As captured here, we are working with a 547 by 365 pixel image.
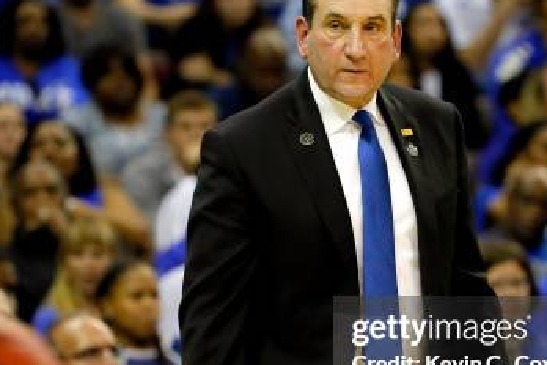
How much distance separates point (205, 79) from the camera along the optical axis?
20728 mm

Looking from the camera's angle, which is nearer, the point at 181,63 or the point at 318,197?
the point at 318,197

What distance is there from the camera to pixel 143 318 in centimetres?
1458

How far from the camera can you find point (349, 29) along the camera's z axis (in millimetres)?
7863

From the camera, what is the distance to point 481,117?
20.8 meters

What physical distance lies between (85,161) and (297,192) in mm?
10423

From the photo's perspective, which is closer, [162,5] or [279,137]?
[279,137]

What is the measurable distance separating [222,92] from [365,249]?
12.2 metres

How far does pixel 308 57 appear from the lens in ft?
26.4

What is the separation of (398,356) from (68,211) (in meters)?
9.13

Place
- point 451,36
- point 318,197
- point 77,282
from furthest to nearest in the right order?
point 451,36 → point 77,282 → point 318,197

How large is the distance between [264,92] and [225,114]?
278 millimetres

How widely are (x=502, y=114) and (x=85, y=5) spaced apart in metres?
2.74

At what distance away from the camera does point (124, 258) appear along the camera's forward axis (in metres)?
15.4

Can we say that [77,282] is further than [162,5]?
No

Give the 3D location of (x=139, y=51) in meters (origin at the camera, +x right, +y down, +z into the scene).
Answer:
(-0.80, -0.78, 20.73)

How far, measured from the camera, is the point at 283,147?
789 centimetres

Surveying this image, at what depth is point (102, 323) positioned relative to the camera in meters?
13.3

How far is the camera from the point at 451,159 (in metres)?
8.23

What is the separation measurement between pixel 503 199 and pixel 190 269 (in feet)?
35.5

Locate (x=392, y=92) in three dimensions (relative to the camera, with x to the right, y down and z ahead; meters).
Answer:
(0.29, -0.22, 8.41)

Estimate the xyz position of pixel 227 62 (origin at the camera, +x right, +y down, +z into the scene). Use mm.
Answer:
(-283, -734, 21325)

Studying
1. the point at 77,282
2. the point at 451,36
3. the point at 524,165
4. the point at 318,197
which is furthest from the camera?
the point at 451,36
